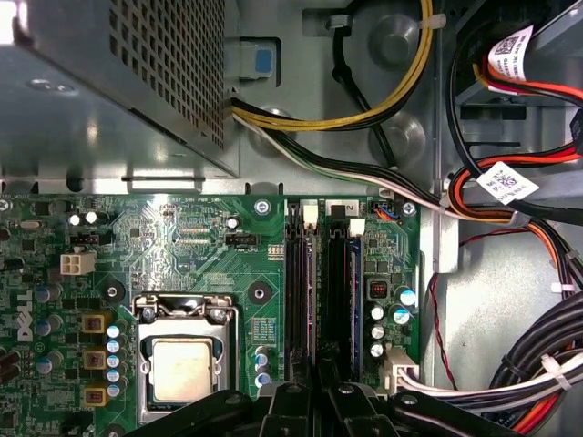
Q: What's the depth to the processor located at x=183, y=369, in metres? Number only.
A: 0.177
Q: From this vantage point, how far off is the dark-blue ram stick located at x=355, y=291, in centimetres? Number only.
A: 16.4
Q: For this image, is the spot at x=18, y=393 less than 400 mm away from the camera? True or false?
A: True.
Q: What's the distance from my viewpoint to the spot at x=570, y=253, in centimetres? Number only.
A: 14.4
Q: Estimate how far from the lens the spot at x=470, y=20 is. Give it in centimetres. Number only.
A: 17.2
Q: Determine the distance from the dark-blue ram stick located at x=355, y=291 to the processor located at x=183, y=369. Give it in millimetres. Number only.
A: 93
